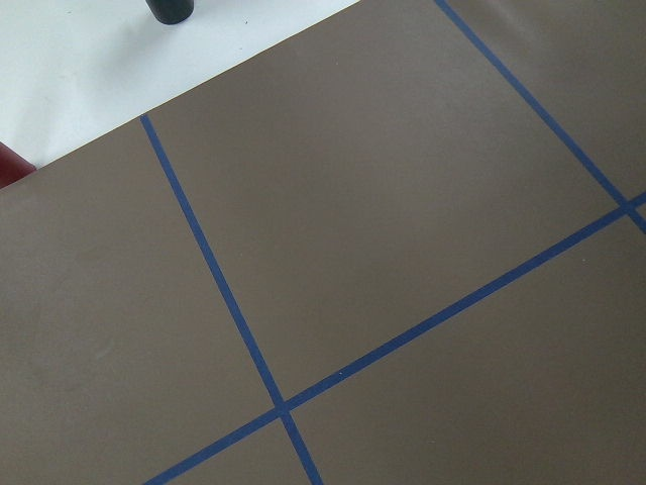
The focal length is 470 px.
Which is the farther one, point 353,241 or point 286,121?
point 286,121

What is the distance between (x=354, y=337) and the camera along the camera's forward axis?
0.47m

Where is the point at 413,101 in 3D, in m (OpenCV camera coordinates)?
(0.105, -0.168, 0.549)

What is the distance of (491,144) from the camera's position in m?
0.52

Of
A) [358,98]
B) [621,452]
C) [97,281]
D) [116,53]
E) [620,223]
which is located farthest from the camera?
[116,53]

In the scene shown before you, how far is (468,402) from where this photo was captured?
436 millimetres

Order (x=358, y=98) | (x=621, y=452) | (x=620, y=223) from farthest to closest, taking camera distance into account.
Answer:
1. (x=358, y=98)
2. (x=620, y=223)
3. (x=621, y=452)

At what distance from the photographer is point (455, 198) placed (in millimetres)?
503

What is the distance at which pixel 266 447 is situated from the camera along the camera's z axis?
444mm

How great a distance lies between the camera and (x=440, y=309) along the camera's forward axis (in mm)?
467

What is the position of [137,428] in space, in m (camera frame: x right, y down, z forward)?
(-0.183, 0.181, 0.463)

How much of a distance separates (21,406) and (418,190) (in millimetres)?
474

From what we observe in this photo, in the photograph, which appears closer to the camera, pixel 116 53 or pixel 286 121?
pixel 286 121

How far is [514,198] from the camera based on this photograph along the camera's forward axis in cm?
49.5

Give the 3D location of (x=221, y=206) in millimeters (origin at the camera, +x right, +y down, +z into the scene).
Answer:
(-116, -44, 533)

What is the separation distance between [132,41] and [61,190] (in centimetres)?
32.7

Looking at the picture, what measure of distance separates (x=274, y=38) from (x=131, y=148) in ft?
0.96

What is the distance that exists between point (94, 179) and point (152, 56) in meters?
0.28

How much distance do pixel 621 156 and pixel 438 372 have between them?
30.2cm

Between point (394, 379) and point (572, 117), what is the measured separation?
1.138 ft

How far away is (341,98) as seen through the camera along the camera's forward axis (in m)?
0.56

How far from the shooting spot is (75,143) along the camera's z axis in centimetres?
69.8

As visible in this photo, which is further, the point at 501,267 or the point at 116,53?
the point at 116,53
